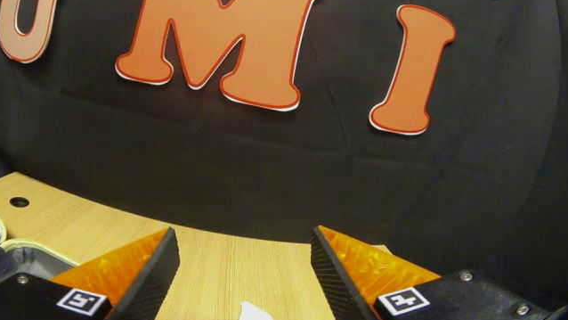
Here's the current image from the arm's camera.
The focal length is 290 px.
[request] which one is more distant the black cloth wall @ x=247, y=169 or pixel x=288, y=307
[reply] the black cloth wall @ x=247, y=169
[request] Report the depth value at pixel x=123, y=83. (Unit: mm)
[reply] 463 millimeters
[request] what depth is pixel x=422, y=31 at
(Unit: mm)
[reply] 488 millimeters
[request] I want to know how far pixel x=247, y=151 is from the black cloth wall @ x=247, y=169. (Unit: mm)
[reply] 46 millimeters
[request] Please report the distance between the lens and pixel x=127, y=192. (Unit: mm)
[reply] 594 millimeters
